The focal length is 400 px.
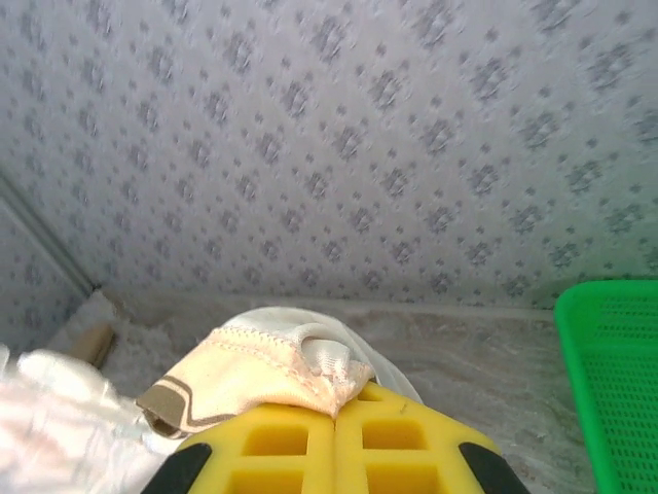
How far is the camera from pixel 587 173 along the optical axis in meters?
0.48

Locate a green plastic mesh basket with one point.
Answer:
[617,381]

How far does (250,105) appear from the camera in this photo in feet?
1.74

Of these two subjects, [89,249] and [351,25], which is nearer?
[351,25]

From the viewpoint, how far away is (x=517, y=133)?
470 mm

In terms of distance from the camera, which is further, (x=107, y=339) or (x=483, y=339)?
(x=107, y=339)

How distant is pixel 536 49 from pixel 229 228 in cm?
50.9

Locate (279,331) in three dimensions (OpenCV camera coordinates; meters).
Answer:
(-0.011, 0.018, 0.086)

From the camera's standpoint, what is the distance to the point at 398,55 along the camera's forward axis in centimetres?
44.5

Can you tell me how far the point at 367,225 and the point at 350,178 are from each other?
8.5 cm

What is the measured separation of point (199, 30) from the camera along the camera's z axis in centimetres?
47.9

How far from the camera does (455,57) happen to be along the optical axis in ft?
1.42

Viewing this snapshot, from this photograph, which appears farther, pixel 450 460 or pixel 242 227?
pixel 242 227

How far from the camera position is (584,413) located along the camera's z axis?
40.3cm

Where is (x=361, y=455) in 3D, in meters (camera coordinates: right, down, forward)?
(0.005, 0.031, 0.061)

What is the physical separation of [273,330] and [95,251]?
893 millimetres

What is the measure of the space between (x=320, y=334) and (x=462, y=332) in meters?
0.58

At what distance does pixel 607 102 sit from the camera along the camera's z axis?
42.5 cm
